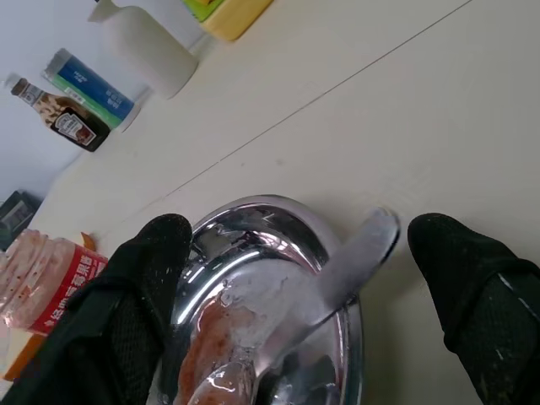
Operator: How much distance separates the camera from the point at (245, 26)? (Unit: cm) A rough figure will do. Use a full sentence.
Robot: Seen from the camera, the point at (245, 26) lies at a depth of 40 cm.
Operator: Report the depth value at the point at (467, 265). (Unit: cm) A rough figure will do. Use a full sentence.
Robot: The estimated depth of the point at (467, 265) from the camera is 7 cm.
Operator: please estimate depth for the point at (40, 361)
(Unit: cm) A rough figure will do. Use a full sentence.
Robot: Relative to the camera, the point at (40, 361) sits at a depth of 5 cm.
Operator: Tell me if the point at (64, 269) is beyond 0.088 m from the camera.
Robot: Yes
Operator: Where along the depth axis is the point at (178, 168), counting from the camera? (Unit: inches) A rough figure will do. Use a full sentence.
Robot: The depth of the point at (178, 168) is 13 in.
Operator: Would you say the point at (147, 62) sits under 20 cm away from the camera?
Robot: No
